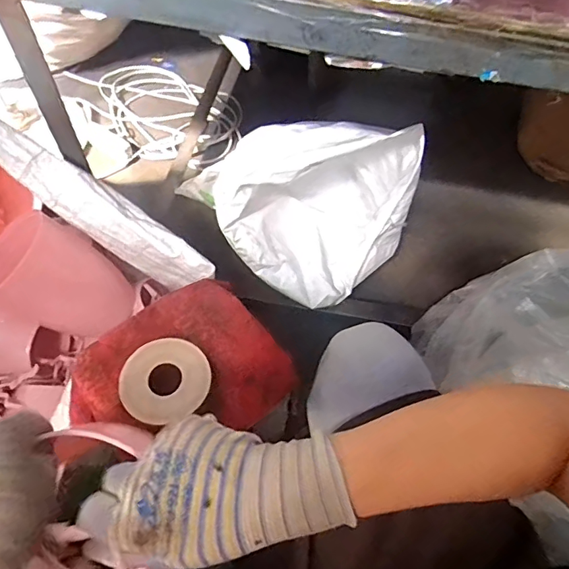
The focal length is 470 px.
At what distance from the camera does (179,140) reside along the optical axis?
1.31 m

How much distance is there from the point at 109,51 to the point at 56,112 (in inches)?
39.38

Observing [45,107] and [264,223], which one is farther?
[264,223]

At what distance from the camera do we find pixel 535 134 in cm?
125.7

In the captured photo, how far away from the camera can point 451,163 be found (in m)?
1.52

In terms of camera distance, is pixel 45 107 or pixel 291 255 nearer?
pixel 45 107

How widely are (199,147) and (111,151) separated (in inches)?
9.14

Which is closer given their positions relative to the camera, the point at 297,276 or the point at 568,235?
the point at 297,276

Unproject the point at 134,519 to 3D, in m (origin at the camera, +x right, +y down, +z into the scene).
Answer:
(-0.084, 0.131, 0.265)

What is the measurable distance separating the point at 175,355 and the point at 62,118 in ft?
1.18

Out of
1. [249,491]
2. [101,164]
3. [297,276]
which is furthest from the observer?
[101,164]

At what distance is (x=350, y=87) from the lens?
1.35 metres

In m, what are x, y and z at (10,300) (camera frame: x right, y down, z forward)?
(-0.371, 0.022, 0.651)

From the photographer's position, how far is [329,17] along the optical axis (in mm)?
458

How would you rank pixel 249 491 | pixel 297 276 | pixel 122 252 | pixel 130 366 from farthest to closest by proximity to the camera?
pixel 297 276 → pixel 122 252 → pixel 130 366 → pixel 249 491

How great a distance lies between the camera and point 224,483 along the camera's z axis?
28.0 centimetres

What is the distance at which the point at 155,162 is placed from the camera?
4.176ft

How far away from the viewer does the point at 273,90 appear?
4.808ft

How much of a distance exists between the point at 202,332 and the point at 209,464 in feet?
1.05

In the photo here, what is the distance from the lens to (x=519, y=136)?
1.32 metres

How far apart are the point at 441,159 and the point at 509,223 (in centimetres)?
44.3

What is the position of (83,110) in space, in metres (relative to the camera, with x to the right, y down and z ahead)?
(-0.562, -0.487, 1.343)

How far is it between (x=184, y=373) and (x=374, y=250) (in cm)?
51.2
